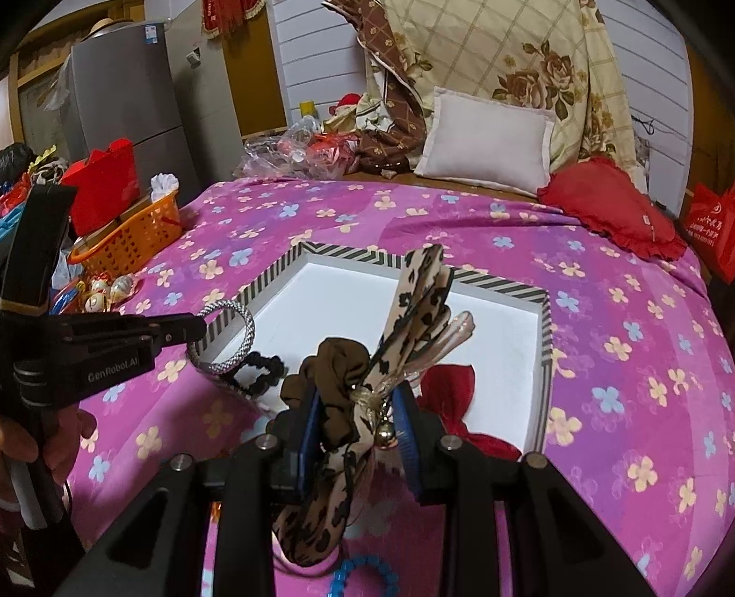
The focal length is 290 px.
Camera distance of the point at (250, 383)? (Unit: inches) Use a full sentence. Seen from the camera, the point at (250, 383) lies at a depth of 10.1in.
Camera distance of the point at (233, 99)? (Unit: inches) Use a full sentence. Seen from the camera, the point at (233, 99) lies at a depth of 43.8in.
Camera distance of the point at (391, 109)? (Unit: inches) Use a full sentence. Seen from the camera, the point at (391, 109) lies at a depth of 31.0in.
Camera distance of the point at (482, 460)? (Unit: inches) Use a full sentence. Seen from the camera, the point at (482, 460) lies at a depth of 2.5in.
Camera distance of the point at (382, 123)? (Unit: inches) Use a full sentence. Seen from the camera, the point at (382, 123) lies at a depth of 32.5in.
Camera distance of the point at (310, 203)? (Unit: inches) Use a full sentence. Seen from the camera, the point at (310, 203) lies at a depth of 23.3in.
